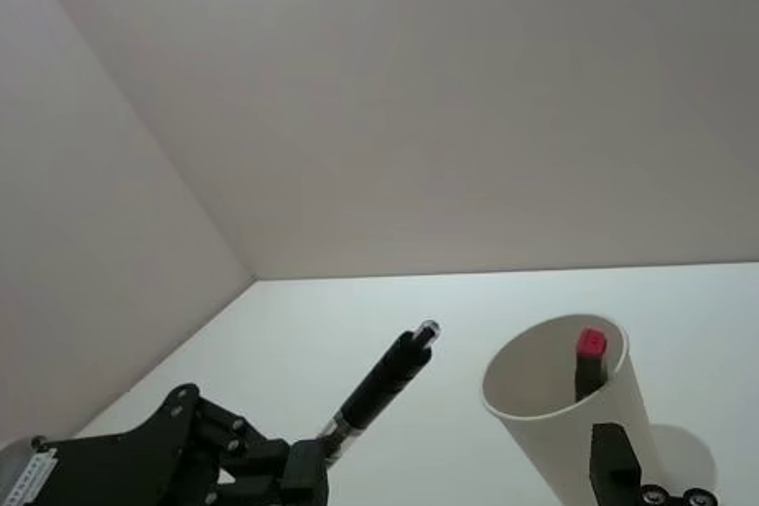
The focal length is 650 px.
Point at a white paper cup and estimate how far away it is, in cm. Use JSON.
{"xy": [529, 383], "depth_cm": 40.8}
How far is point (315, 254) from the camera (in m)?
0.914
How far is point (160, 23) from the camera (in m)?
0.776
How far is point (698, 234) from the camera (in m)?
0.560
